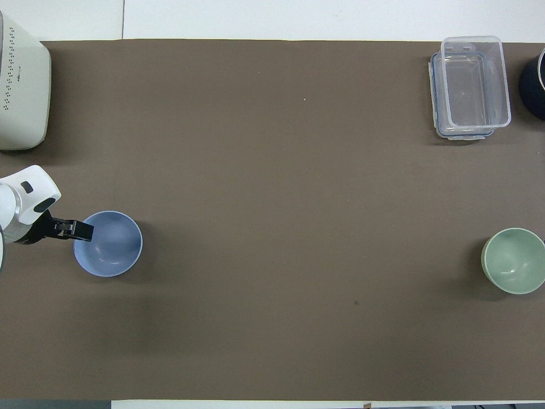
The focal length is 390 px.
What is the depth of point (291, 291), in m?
0.84
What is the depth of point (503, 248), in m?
0.84
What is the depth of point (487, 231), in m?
0.85
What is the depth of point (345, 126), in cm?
87.8
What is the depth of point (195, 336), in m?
0.82
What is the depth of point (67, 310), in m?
0.83
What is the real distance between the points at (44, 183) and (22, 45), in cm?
37.4
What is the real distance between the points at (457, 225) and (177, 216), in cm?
61.3
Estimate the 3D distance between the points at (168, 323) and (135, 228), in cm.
21.5
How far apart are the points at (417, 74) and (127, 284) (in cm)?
79.8
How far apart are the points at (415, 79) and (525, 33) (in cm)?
28.9
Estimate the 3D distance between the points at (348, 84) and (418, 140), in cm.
20.1
